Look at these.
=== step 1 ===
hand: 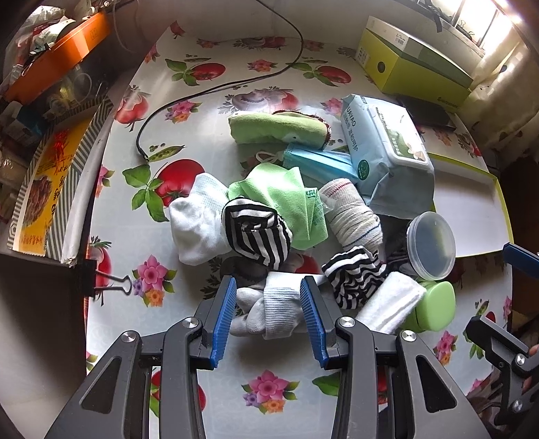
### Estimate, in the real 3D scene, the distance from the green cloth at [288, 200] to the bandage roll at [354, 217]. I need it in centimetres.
Roughly 6.5 cm.

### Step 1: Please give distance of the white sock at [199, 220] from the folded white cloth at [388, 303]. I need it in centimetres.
Roughly 19.3 cm.

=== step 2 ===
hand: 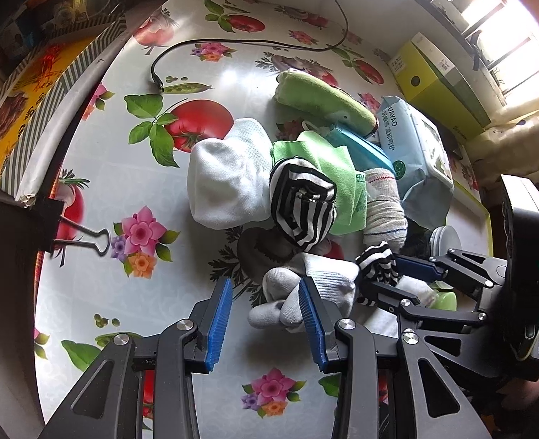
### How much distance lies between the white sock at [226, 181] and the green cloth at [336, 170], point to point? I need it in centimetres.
Roughly 9.2 cm.

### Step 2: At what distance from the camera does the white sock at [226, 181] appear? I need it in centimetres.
Roughly 14.1 cm.

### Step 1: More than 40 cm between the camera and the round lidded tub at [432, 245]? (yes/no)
No.

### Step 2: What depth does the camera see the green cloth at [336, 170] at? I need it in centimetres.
Roughly 17.4 cm.

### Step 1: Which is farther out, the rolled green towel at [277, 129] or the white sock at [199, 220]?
The rolled green towel.

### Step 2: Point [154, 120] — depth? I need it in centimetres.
Roughly 17.8 cm.

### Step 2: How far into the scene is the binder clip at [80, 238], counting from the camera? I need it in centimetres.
Roughly 13.6 cm.

